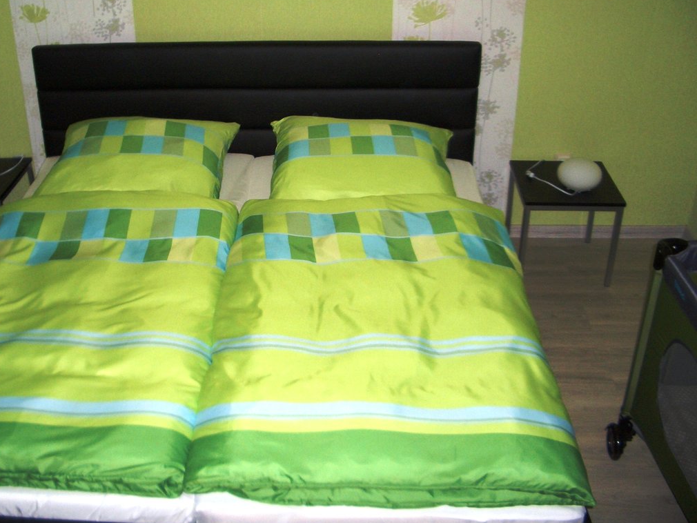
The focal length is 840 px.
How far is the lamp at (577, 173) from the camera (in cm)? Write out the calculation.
Endpoints: (556, 175), (602, 175)
Physical size: about 18.3 cm
Size in the image = 602 - 556 = 46 px
Depth = focal length * physical size / size in the image = 840 * 18.3 / 46 = 334.2 cm
